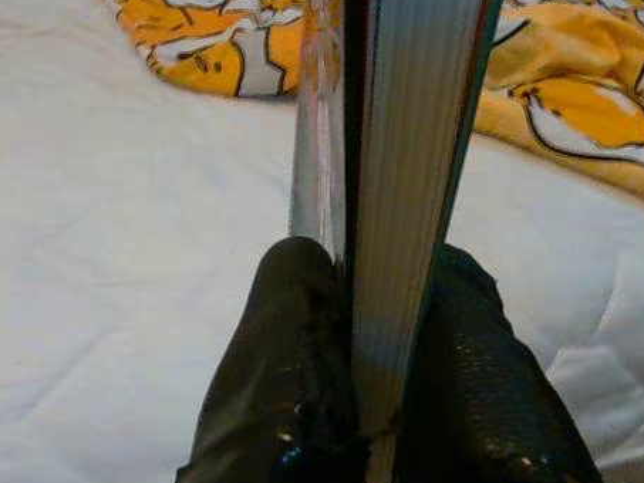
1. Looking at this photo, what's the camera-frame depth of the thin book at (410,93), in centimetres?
Its depth is about 5.5 cm.
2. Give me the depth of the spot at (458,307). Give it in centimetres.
Maybe 7.0 cm.
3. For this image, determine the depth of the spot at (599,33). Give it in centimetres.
The depth is 61.5 cm.
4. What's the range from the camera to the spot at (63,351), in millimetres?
The spot at (63,351) sits about 336 mm away.
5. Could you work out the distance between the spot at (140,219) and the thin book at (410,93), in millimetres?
Straight line: 397 mm.
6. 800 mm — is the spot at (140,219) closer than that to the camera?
yes
